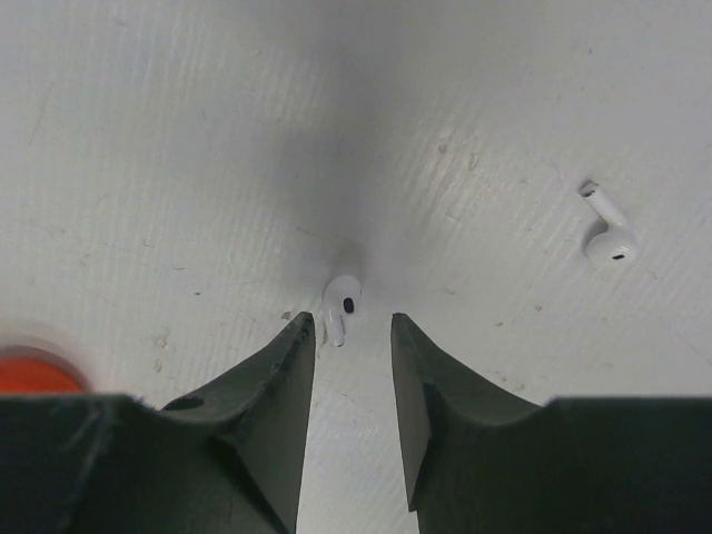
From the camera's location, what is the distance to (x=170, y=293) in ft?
0.549

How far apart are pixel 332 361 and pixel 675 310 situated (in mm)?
143

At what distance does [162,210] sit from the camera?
0.505 ft

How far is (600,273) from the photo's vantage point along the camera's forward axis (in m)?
0.168

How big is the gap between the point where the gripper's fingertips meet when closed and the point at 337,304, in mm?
22

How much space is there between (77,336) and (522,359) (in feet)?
0.607

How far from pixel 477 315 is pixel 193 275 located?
0.370 ft

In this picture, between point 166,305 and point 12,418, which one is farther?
point 166,305

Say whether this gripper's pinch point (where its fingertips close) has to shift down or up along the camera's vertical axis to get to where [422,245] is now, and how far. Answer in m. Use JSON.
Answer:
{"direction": "up", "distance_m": 0.027}

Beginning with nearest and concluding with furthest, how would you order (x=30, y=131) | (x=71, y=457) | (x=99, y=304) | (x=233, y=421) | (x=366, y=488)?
(x=71, y=457)
(x=233, y=421)
(x=30, y=131)
(x=99, y=304)
(x=366, y=488)

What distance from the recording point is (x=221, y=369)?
18.3 centimetres

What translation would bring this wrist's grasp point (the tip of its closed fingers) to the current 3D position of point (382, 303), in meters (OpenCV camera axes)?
(0.011, -0.005, 0.022)

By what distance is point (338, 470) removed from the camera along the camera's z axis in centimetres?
20.9

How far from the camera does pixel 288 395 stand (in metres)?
0.091

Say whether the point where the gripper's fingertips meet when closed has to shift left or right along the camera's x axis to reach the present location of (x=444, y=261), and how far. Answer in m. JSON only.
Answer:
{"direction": "right", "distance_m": 0.034}

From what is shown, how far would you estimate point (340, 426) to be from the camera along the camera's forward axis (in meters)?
0.197

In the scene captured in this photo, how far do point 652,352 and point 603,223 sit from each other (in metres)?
0.068

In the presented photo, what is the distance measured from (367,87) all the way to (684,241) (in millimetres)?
133

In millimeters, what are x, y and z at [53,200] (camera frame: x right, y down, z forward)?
(-108, -25, 152)

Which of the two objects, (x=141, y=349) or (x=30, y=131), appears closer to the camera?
(x=30, y=131)

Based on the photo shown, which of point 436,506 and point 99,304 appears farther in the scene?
point 99,304

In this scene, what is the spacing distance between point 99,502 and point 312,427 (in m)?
0.175

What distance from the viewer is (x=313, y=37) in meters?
0.133

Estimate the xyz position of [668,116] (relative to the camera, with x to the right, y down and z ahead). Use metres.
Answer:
(0.105, -0.052, 0.145)

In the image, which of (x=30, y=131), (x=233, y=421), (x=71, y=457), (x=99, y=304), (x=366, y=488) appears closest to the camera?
(x=71, y=457)

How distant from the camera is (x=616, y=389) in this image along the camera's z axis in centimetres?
19.2

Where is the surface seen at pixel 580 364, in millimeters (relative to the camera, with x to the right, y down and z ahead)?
(96, 41, 186)
